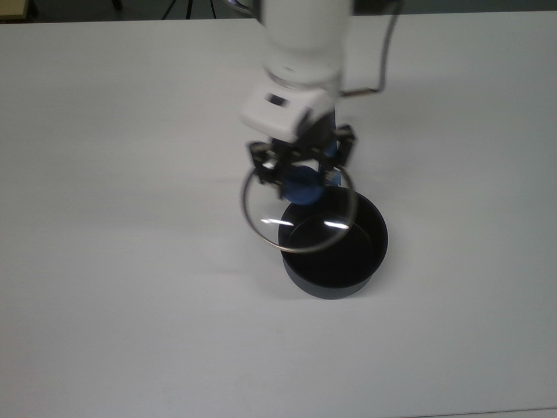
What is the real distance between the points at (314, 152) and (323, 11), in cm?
21.2
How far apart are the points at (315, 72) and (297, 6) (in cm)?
7.6
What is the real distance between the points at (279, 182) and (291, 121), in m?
0.171
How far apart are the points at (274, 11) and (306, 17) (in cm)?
3.1
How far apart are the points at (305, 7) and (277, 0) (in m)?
0.027
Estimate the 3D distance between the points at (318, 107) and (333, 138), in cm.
10.8
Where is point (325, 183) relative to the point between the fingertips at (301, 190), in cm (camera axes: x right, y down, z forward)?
3.3, -0.9, -1.5
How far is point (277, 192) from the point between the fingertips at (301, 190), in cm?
4.0
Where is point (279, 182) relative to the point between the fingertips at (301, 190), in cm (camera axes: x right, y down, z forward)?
-2.8, -0.9, -4.8
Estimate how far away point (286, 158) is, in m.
0.659
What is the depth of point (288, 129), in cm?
52.7
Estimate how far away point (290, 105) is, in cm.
53.5
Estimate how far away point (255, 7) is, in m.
0.538
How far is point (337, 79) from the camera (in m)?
0.552
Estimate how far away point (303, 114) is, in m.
0.535
